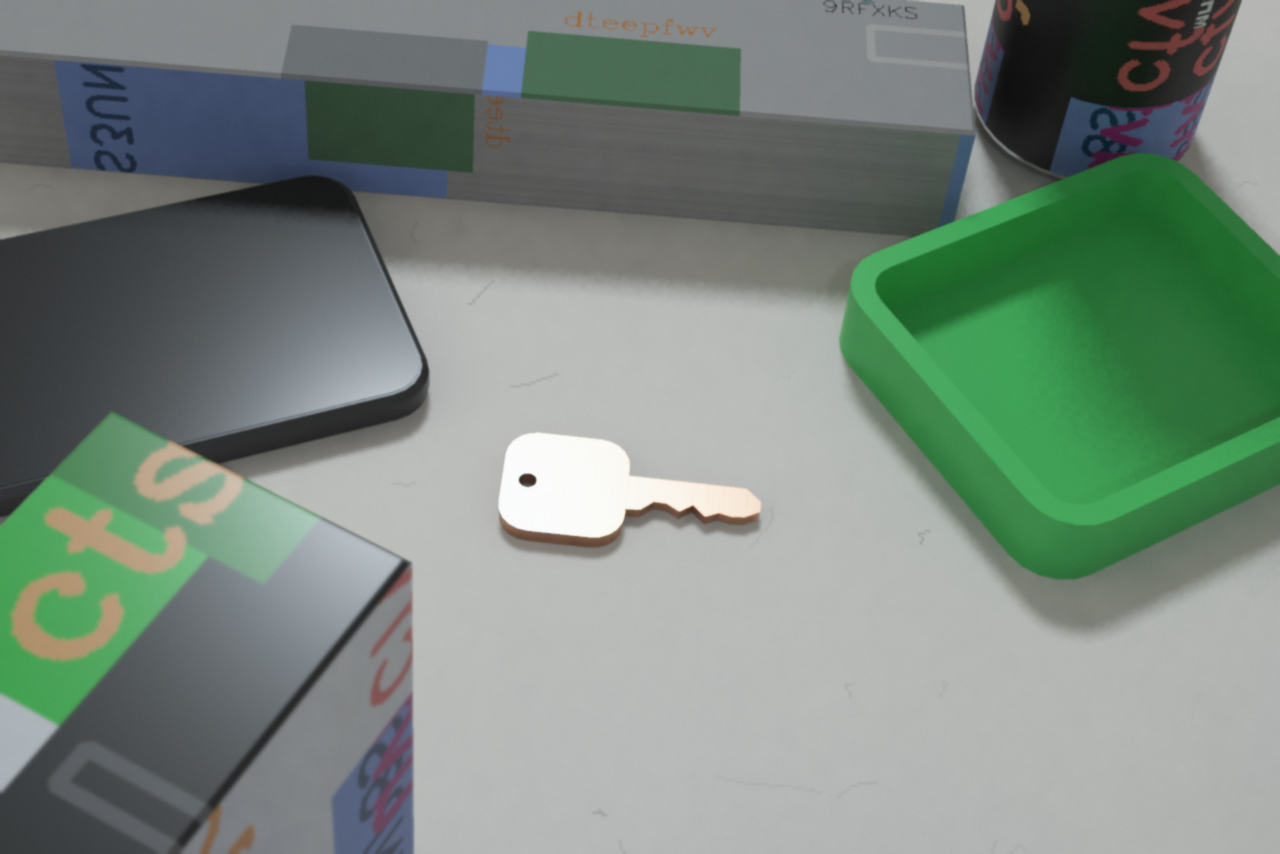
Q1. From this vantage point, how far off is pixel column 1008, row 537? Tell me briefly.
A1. 44.6 cm from the camera.

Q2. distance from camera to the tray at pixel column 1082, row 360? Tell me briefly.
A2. Roughly 48.0 cm.

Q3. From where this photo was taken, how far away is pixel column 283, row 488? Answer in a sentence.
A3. The camera is 44.5 cm from pixel column 283, row 488.

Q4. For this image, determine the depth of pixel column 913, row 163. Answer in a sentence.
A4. Pixel column 913, row 163 sits about 48.8 cm away.

